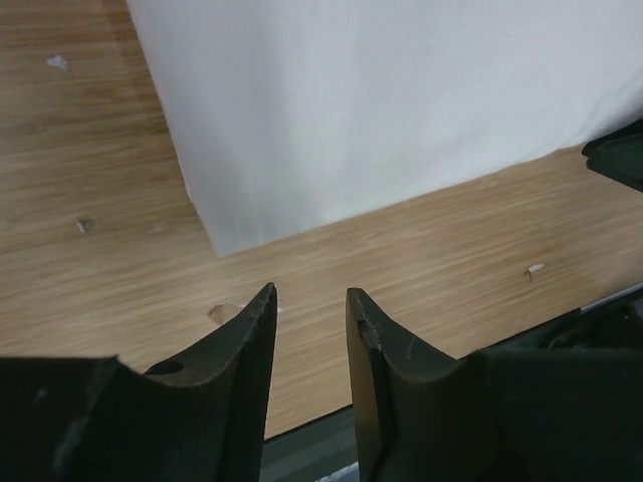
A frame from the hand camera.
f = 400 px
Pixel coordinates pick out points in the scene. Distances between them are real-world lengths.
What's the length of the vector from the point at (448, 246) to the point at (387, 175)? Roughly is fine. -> 10 cm
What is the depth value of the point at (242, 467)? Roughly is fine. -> 8 cm
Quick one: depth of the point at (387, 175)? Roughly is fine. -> 16 cm
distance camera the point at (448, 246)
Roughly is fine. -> 24 cm
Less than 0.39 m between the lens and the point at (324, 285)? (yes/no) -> yes
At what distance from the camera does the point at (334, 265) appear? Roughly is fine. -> 21 cm
